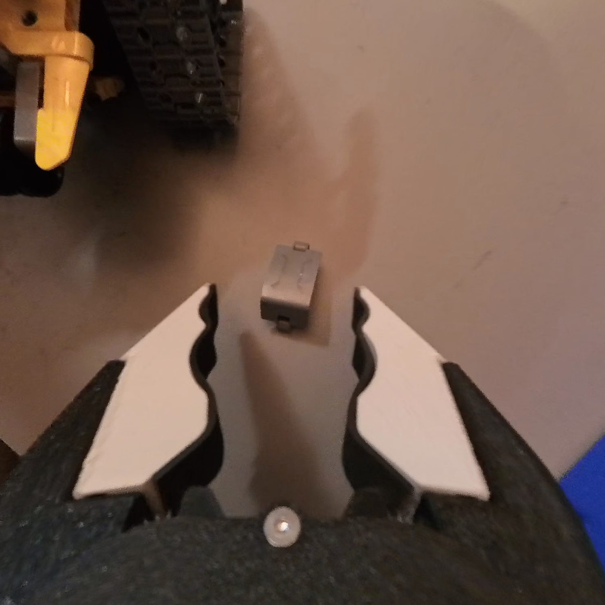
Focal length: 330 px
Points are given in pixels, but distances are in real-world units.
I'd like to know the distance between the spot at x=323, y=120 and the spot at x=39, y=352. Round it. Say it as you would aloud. Twenty centimetres
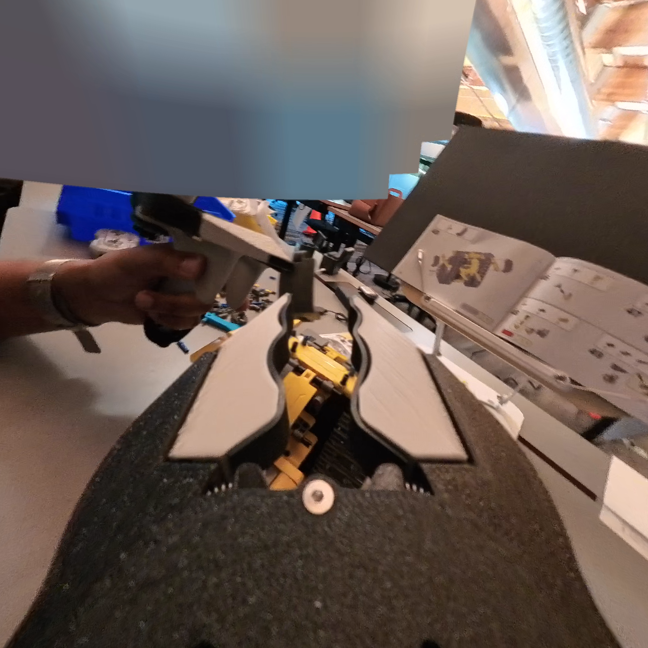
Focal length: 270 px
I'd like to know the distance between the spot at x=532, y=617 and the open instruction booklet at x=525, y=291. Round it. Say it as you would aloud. Forty-two centimetres
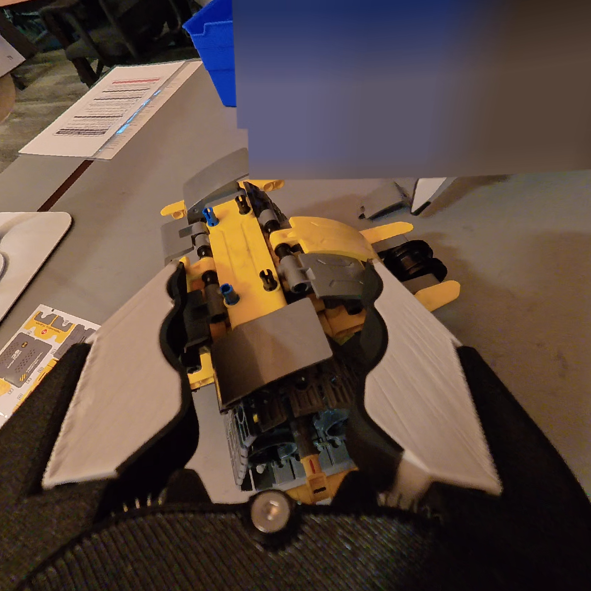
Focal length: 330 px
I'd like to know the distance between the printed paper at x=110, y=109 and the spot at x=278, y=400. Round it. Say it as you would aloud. Sixty-five centimetres
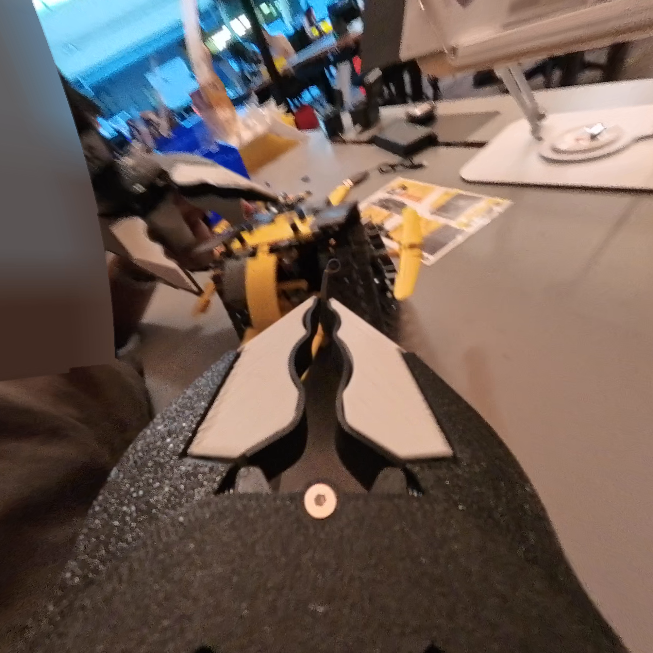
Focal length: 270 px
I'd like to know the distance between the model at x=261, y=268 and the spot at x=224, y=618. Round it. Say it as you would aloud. Eighteen centimetres
